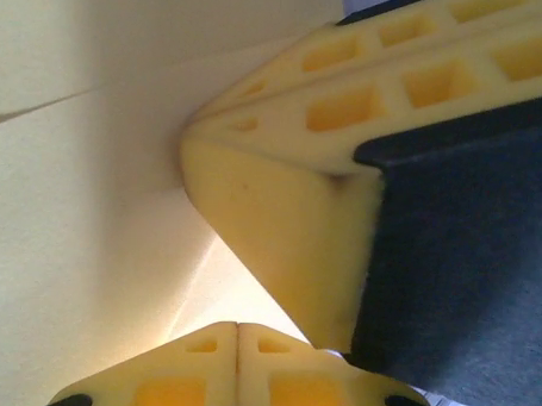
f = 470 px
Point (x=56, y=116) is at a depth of 64 mm.
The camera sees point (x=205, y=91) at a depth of 81 mm.
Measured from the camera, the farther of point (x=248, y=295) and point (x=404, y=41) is point (x=248, y=295).
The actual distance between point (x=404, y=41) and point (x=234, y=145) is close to 35 mm.
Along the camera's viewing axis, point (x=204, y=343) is 83 mm out.
